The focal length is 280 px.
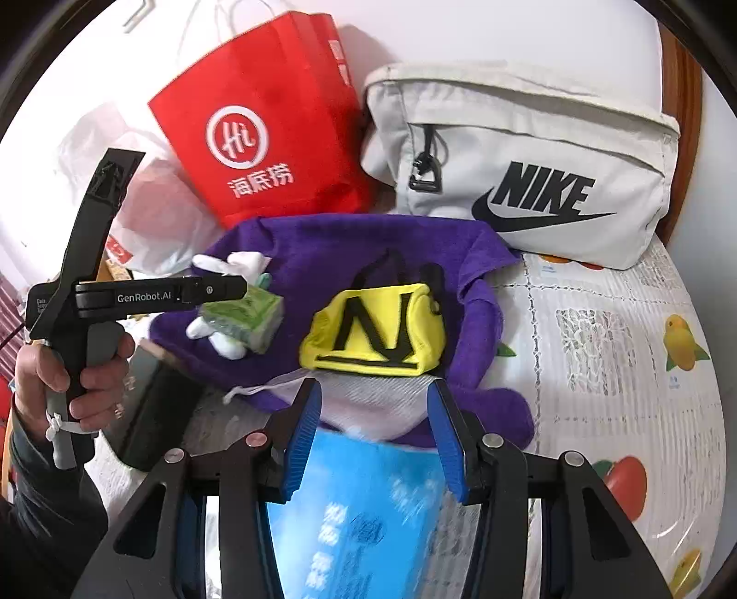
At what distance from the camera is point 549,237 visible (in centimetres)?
22.3

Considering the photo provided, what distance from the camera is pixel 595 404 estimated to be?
0.513ft

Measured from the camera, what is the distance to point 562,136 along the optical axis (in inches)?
6.47

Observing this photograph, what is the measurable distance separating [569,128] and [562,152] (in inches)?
1.02

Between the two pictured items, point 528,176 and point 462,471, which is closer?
point 462,471

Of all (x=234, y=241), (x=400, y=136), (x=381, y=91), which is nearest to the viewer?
(x=381, y=91)

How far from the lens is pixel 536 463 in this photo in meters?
0.068

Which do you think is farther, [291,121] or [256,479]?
[291,121]

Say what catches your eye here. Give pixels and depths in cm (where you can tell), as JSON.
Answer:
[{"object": "white plastic bag", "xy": [152, 221], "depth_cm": 30.1}, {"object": "green tissue pack", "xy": [249, 318], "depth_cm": 23.9}, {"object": "red paper bag", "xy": [272, 120], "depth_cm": 23.5}, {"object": "white Nike bag", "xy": [530, 171], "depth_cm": 18.8}, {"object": "white mesh bag", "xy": [369, 396]}, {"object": "blue packet", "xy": [359, 507], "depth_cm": 11.1}]

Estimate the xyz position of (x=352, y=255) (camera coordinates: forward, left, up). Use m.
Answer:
(0.304, 0.024, 0.063)

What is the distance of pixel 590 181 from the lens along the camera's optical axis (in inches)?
6.72

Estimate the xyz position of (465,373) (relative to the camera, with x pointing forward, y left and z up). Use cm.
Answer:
(17.2, -5.8, -3.9)

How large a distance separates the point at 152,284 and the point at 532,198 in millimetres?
285

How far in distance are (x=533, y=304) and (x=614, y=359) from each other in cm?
9.1

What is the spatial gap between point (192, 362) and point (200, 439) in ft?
0.247

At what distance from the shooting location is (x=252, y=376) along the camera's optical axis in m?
0.237

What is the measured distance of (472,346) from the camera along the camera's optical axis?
18.3 centimetres

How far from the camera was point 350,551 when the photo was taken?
0.098 metres
